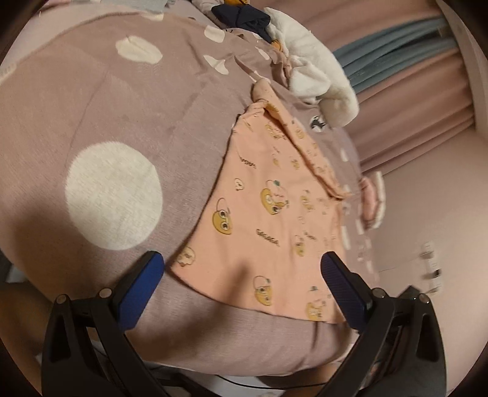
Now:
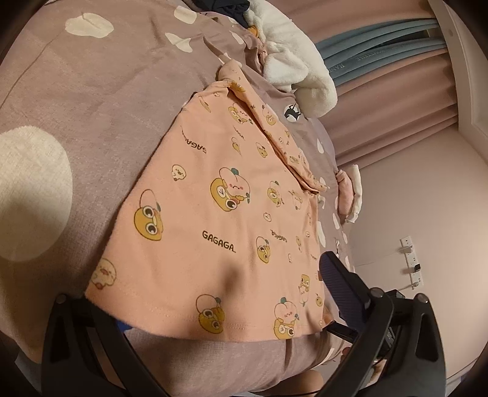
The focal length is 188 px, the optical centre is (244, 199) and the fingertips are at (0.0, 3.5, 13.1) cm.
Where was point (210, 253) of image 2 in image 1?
[262, 246]
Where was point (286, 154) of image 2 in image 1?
[314, 165]
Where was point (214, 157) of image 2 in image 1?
[261, 171]
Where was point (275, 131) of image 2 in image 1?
[304, 144]
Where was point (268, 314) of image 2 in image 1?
[303, 297]
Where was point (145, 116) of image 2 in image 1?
[207, 139]
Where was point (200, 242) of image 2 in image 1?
[255, 237]
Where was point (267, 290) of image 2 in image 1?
[302, 278]
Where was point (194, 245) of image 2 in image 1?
[251, 239]
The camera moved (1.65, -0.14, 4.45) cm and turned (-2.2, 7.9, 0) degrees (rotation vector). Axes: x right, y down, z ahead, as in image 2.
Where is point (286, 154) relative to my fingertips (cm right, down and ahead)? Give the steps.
In image 1: (314, 165)
Lens distortion: small
Without the rotation = (314, 165) rotated by (2.2, -7.9, 0) degrees = (286, 159)
Parallax in y = 159 − 154 = 5 px, too small to triangulate
Estimated depth ≈ 33.8 cm
Right of the camera ≈ 7.8 cm
Down from the camera ≈ -8.5 cm
Offset = (right, down, depth) − fingertips = (7.8, -8.5, 33.8) − (0.0, 3.5, 13.1) = (7.8, -12.0, 20.7) cm
Between the fingers? no
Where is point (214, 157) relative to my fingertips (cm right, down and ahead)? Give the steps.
In image 1: (261, 171)
Lens distortion: small
Without the rotation = (261, 171) rotated by (2.2, -7.9, 0) degrees = (235, 164)
Parallax in x = 235 − 214 = 21 px
Pixels from centre = 235 − 244 = -9 px
Depth = (focal length × move right − pixels from centre × move ahead) ÷ parallax = (188 × 1.65 − (-9) × 4.45) ÷ 21 = (310.2 − (-40.05)) ÷ 21 = 350.25 ÷ 21 = 16.7 cm
Right of the camera ≈ -2.8 cm
Down from the camera ≈ -3.9 cm
Offset = (right, down, depth) − fingertips = (-2.8, -3.9, 16.7) − (0.0, 3.5, 13.1) = (-2.8, -7.4, 3.6) cm
Between the fingers? no
